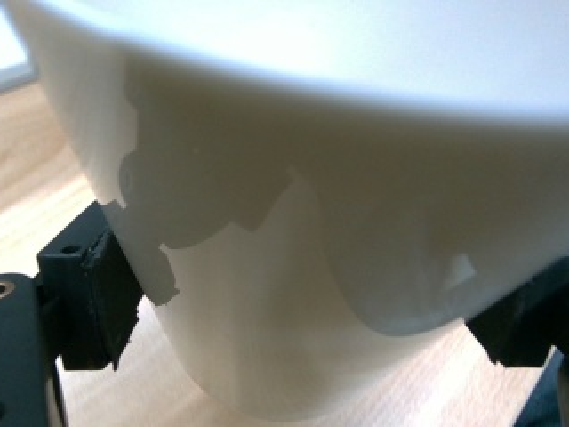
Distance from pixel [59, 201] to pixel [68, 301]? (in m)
0.139 m

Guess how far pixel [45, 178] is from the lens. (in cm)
19.7 cm

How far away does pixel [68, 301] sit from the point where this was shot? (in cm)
7.3 cm

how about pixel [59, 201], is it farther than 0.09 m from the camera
Yep

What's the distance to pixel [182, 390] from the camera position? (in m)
0.145 m

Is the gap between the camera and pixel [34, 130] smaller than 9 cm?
Nope

